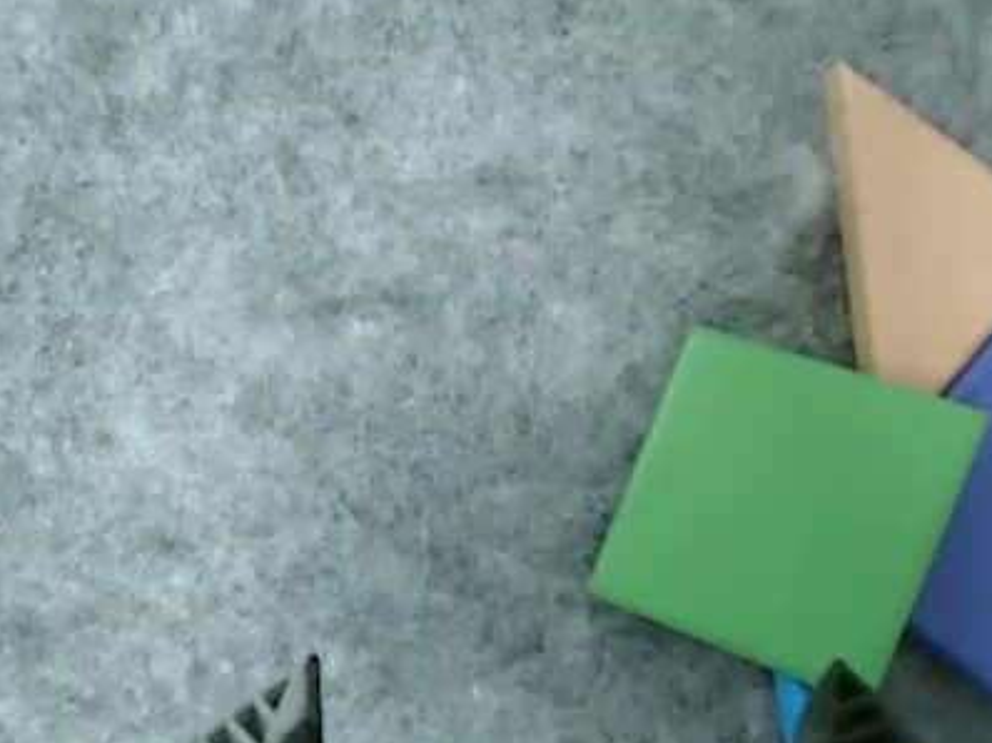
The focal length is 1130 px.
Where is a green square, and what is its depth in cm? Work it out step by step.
Pixel: (793, 484)
Edges: (645, 447), (927, 560)
Size in the image = √((927 − 645)² + (560 − 447)²) = 304 px
Physical size ≈ 3.4 cm
Depth = focal length × physical size / size in the image = 1130 × 3.4 / 304 = 12.6 cm
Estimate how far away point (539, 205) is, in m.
0.142
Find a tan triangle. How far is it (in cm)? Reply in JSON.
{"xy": [943, 240], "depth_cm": 13.5}
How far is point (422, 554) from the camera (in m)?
0.146
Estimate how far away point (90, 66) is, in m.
0.148
